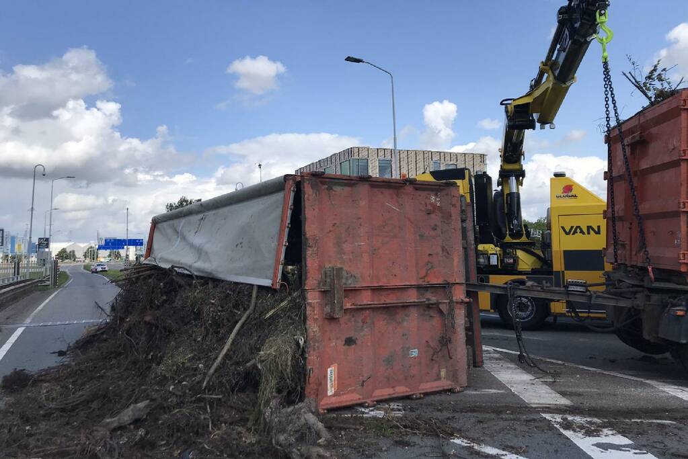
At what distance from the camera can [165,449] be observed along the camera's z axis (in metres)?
4.23

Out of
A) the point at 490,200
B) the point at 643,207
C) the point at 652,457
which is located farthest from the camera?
the point at 490,200

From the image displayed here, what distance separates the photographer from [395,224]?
5781mm

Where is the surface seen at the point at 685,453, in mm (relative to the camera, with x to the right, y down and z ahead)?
(2775, 1825, 4246)

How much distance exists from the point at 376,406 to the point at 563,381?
108 inches

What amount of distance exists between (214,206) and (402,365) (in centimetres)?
331

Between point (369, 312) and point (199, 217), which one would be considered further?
point (199, 217)

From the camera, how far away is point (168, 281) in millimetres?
7352

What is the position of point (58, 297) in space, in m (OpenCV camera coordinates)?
(-12.28, 2.92, 22.50)

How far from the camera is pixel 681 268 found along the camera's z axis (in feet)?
19.7

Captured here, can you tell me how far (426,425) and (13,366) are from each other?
638 cm

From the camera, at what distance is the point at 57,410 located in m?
5.10

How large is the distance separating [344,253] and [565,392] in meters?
3.19

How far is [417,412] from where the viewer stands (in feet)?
17.4

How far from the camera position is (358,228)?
5.55 metres

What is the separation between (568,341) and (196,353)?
23.8ft

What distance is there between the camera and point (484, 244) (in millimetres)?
11836

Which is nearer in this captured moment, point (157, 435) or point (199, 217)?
point (157, 435)

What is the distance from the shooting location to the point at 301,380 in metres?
5.08

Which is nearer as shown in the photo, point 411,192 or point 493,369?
point 411,192

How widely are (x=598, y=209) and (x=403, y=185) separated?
258 inches

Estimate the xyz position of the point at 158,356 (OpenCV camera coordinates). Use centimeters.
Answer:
(-210, 144, 591)

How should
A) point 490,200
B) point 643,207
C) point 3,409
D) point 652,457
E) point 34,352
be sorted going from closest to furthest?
point 652,457 < point 3,409 < point 643,207 < point 34,352 < point 490,200
